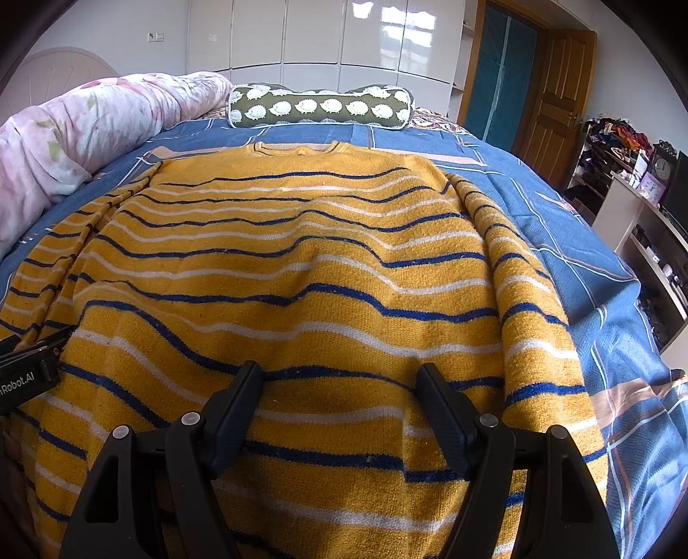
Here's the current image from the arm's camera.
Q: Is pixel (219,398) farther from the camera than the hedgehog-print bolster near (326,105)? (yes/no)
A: No.
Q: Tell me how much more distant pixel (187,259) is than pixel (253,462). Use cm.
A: Roughly 8.4 centimetres.
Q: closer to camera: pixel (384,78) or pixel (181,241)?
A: Pixel (181,241).
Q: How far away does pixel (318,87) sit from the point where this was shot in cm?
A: Roughly 149.9 centimetres.
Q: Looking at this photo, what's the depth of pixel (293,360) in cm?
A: Roughly 10.6 centimetres.
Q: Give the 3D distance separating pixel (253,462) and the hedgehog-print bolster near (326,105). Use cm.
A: Roughly 57.5 centimetres.
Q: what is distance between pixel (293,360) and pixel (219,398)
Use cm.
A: Roughly 3.6 centimetres.
